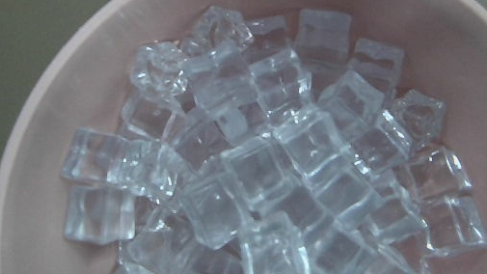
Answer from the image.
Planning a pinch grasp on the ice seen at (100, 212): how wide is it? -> Approximately 0.027 m
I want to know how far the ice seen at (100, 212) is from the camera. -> Approximately 0.186 m
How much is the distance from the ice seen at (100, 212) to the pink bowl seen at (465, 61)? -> Approximately 0.162 m
